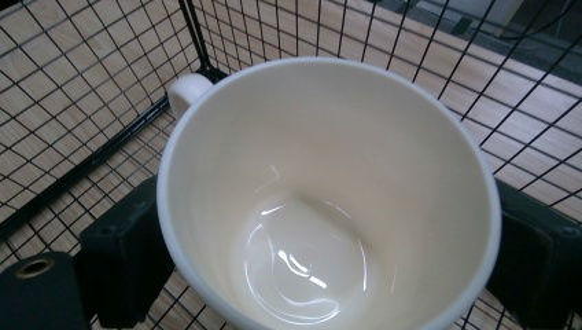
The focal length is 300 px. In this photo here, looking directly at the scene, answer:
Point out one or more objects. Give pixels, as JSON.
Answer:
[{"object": "white mug", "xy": [323, 198]}]

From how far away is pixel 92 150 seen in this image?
199 millimetres

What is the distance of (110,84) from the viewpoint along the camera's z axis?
0.768 ft

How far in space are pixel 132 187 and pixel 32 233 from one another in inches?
2.34

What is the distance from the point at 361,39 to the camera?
25.3 cm

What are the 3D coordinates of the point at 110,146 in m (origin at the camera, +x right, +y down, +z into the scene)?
(-0.120, -0.013, 0.198)

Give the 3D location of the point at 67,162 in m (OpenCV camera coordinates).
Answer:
(-0.147, -0.002, 0.196)

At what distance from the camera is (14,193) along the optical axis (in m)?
0.185

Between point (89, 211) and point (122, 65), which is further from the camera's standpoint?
point (122, 65)

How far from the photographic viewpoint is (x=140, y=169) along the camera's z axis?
0.631 ft

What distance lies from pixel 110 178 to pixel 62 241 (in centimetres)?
4.4

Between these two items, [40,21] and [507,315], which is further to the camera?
[40,21]

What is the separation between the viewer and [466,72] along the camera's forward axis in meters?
0.225

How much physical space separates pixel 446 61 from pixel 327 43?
9.7 centimetres

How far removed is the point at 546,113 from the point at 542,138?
0.023 m

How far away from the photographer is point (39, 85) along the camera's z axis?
236 mm

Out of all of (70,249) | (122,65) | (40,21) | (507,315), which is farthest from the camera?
(40,21)

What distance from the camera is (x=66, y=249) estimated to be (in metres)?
0.167
